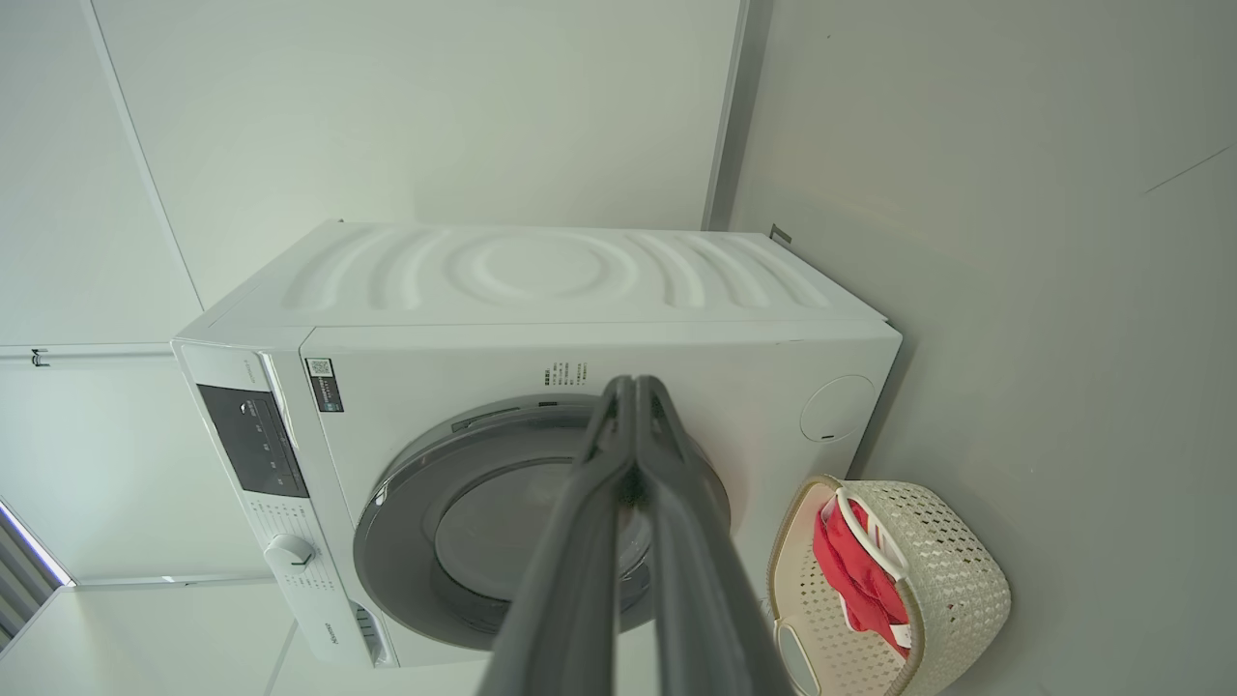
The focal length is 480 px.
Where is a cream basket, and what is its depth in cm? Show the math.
Location: (844, 660)
Opposite edges: (769, 586), (1007, 586)
Span in the image = 1007 - 769 = 238 px
Real span ~ 28.0 cm
Distance from the camera = focal length * real span / span in the image = 480 * 28.0 / 238 = 56.5 cm
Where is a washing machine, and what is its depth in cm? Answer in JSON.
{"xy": [401, 365], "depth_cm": 45.3}
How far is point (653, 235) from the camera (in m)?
0.77
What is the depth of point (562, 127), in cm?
86.9
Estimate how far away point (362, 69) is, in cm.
76.6
